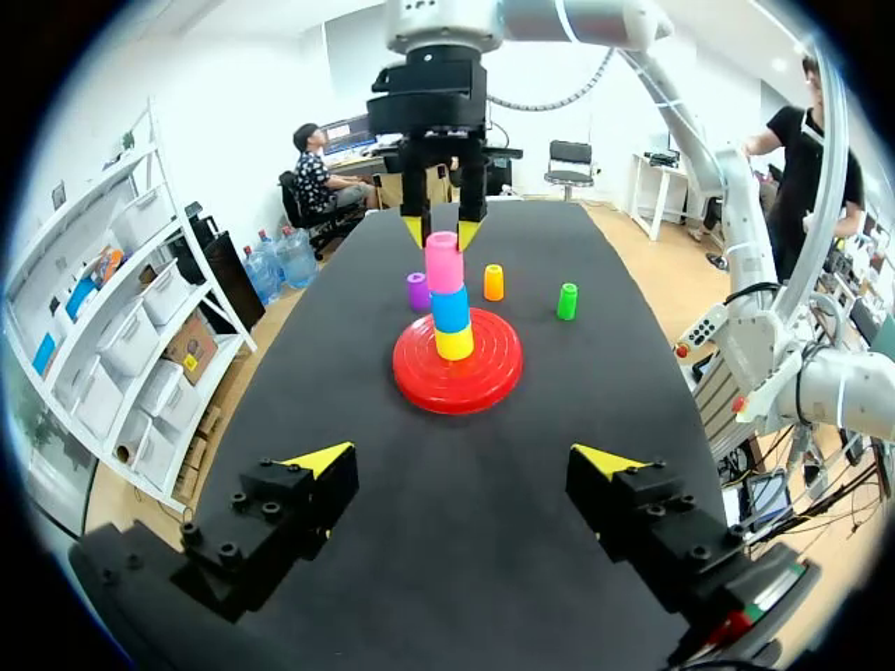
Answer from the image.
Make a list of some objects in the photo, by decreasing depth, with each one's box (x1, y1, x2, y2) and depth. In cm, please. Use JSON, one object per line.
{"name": "black office chair", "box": [280, 171, 365, 260], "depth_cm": 208.3}
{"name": "black office chair", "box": [544, 140, 594, 201], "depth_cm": 180.3}
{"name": "orange cup", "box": [484, 264, 505, 302], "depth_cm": 46.7}
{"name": "purple cup", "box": [407, 273, 431, 312], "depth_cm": 46.7}
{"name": "green cup", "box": [557, 282, 578, 320], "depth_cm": 41.9}
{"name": "red round plate", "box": [393, 308, 523, 415], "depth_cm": 34.3}

